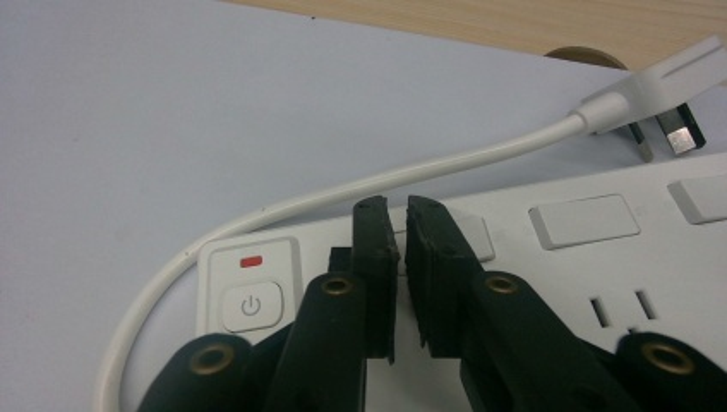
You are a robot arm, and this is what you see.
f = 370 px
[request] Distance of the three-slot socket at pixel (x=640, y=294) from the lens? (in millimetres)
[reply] 103 mm
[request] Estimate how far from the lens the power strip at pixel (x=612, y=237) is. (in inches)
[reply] 4.3 in
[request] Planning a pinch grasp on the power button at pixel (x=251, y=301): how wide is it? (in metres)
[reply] 0.012 m
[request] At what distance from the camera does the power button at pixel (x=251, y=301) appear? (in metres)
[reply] 0.109 m
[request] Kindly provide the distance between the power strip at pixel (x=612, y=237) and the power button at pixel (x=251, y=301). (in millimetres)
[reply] 108 mm
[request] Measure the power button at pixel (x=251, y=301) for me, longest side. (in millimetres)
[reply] 18 mm
